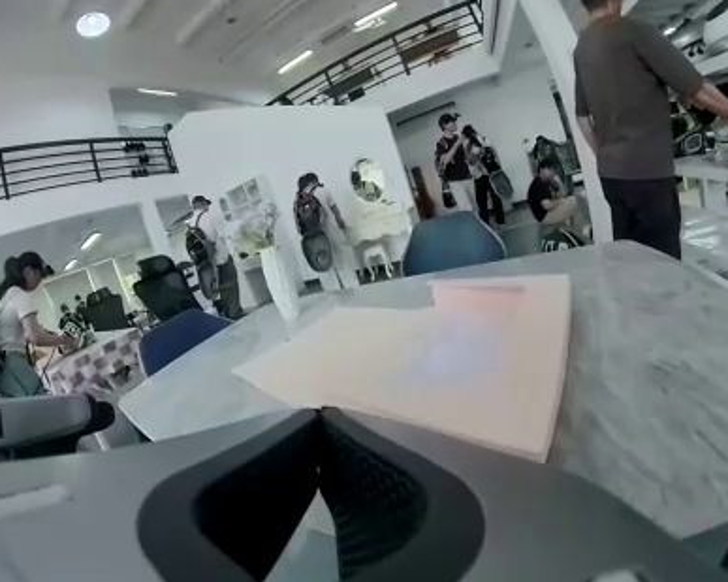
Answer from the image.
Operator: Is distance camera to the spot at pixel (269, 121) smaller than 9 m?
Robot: Yes.
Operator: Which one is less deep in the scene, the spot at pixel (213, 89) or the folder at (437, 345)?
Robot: The folder at (437, 345), by the look of it.
